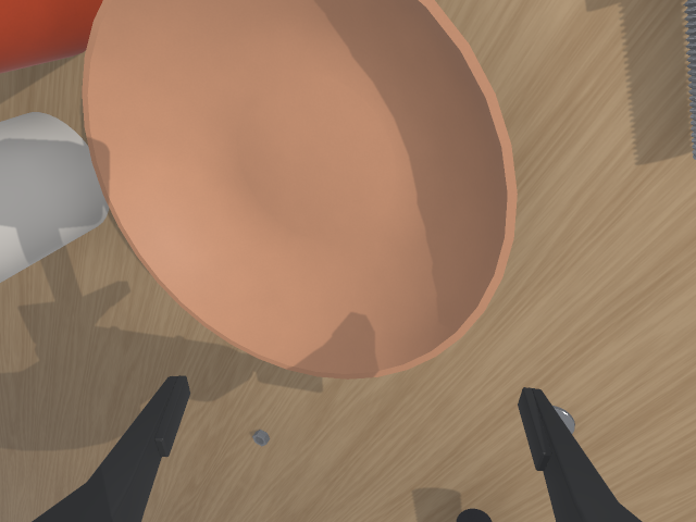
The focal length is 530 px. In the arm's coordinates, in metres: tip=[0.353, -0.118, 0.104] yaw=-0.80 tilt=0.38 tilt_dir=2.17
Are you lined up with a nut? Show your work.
Nut: at (261, 437)
Going straight down, the gripper lands at: (437, 240)
Gap right in the picture: about -0.103 m
Gap up in the picture: about -0.183 m
Picture right, in the arm's axes = (cos(yaw), sin(yaw)) = (cos(-0.80), sin(-0.80)) = (0.697, -0.717)
Picture up, in the arm's axes = (-sin(yaw), cos(yaw)) = (0.717, 0.697)
Move = gap right * picture right + gap up * picture up = -0.103 * (0.697, -0.717) + (-0.183) * (0.717, 0.697) = (-0.203, -0.054) m
Target = tip + move = (0.353, -0.118) + (-0.203, -0.054) = (0.150, -0.172) m
Length of the move = sqrt((-0.203)^2 + (-0.054)^2) = 0.210 m
Lined up (within 0.02 m)? 0.210 >= 0.02, so no
